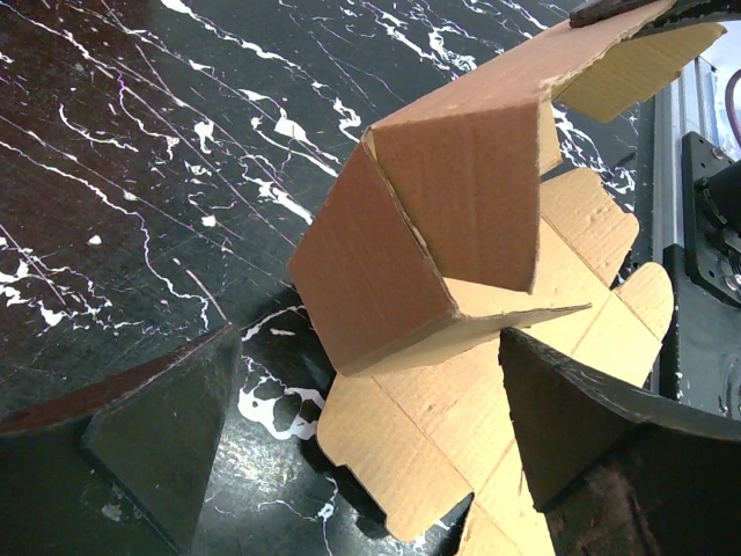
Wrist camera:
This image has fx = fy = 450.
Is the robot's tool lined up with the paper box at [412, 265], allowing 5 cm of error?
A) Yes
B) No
A
